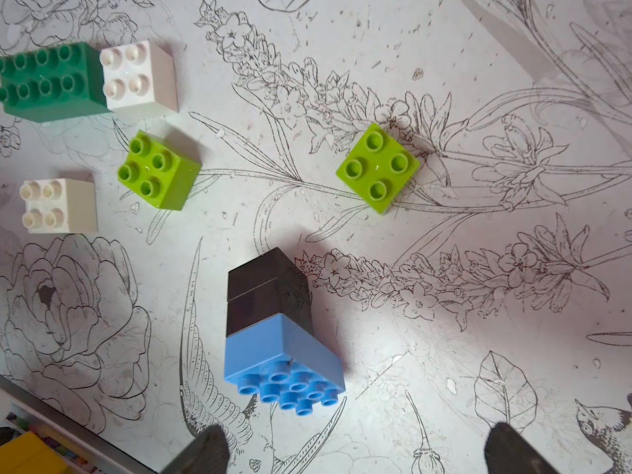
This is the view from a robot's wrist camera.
* **lateral correction for the long blue studded plastic brick:** left
* **fingertip approach offset of the long blue studded plastic brick (inches):** 1.7
